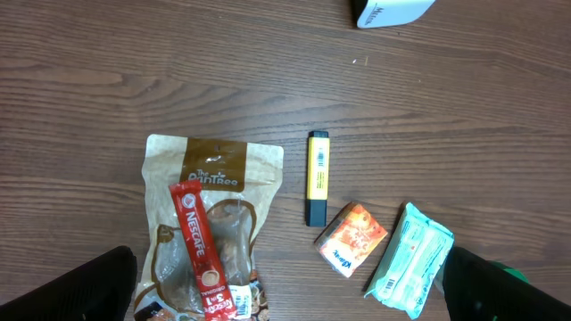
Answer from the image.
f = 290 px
Left or right of the gripper: the snack bag at <210, 215>? Reply in plain English.
The answer is left.
How much more forward travel do the fingers need to be level with the snack bag at <210, 215>? Report lengths in centimeters. Reply in plain English.
Something like 18.7 cm.
